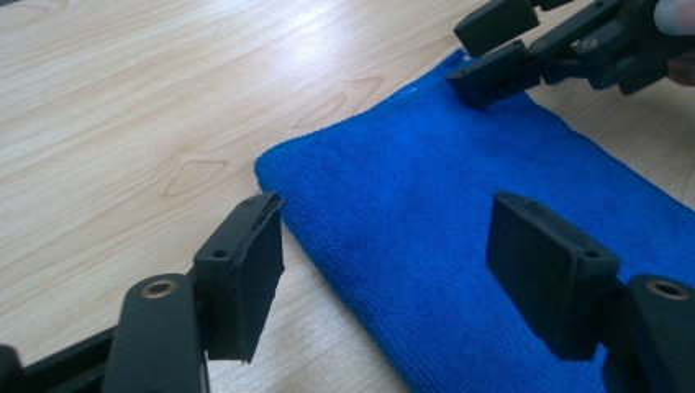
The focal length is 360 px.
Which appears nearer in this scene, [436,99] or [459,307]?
[459,307]

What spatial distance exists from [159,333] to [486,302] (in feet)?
0.335

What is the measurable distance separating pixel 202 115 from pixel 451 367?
0.162 meters

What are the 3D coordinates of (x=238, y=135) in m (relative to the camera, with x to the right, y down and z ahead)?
(-0.055, -0.031, 0.179)

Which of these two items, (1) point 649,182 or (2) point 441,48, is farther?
(2) point 441,48

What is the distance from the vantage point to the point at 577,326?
69 millimetres

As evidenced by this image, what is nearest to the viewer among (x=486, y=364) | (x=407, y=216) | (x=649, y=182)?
(x=486, y=364)

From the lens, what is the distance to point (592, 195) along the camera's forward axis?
163 millimetres

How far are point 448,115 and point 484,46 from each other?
59 mm

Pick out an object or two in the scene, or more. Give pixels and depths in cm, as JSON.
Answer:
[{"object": "towel", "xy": [426, 164], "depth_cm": 16.6}]

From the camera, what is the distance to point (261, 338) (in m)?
0.132

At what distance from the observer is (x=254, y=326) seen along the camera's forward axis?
0.249 feet

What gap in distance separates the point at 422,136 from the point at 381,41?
8.4cm

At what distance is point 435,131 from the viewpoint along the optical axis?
0.176m

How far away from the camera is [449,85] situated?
0.190 metres

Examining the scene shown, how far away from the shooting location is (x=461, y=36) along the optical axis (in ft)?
0.683

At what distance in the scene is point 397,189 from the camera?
0.516 feet

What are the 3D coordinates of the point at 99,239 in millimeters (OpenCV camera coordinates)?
(-104, 18, 147)
